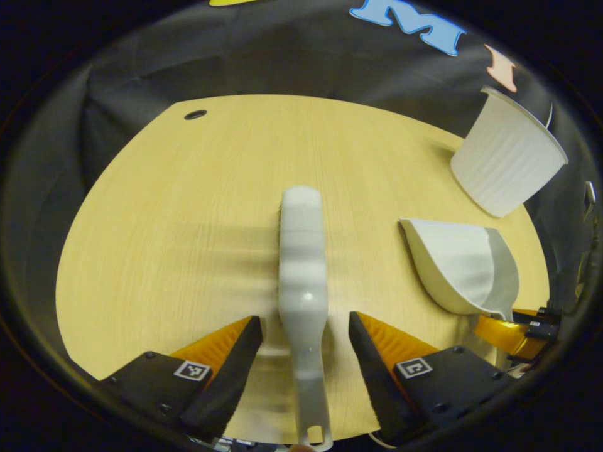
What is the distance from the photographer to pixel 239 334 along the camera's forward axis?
10.6 cm

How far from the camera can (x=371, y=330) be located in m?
0.106

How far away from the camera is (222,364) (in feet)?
0.239

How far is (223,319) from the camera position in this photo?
0.147 m

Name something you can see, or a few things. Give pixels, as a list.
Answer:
- broom (301, 251)

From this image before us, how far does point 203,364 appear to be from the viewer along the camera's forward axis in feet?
0.226

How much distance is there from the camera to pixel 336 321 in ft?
0.513

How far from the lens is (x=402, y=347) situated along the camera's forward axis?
0.272 ft
